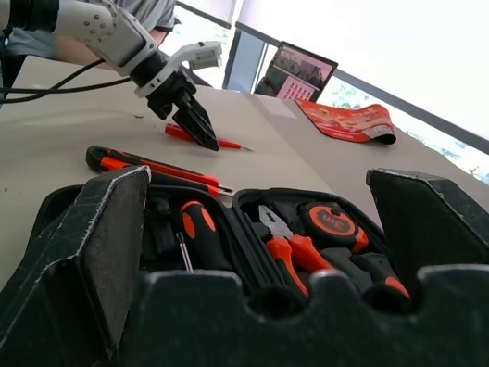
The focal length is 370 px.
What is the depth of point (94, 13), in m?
0.36
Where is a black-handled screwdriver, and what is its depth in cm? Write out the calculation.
Position in the image: (204, 241)
Endpoints: (188, 244), (218, 233)
Apparent span = √((218 - 188)² + (244 - 233)²) = 32 px
True span ≈ 2.4 cm
Depth = focal length · true span / apparent span = 370 · 2.4 / 32 = 27.8 cm
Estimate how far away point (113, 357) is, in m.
0.07
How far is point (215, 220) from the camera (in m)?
0.31
